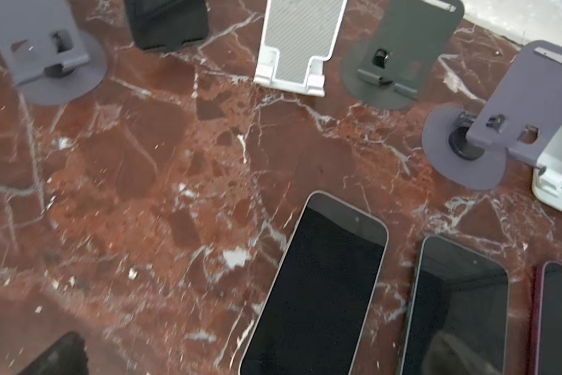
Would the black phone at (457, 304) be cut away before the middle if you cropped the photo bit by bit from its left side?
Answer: no
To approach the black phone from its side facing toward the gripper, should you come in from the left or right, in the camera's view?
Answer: left
